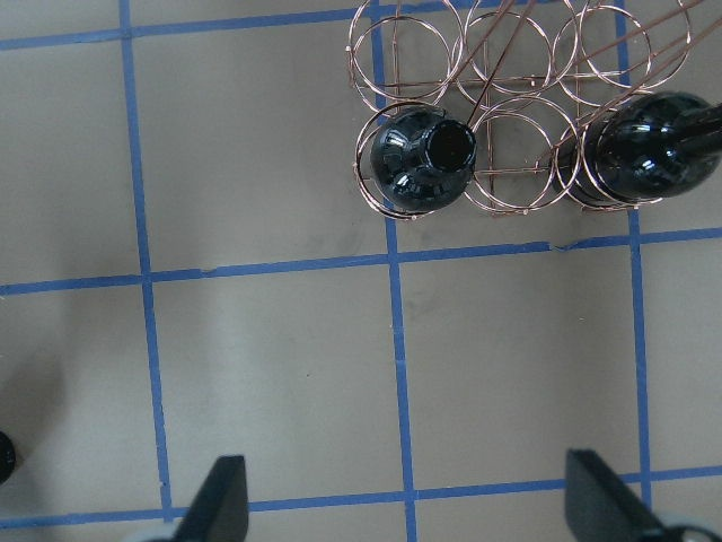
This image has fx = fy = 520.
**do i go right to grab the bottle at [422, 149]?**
yes

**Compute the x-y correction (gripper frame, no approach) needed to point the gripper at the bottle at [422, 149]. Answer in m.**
0.018 m to the right / 0.107 m up

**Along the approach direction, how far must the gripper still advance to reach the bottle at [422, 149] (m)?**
0.116 m

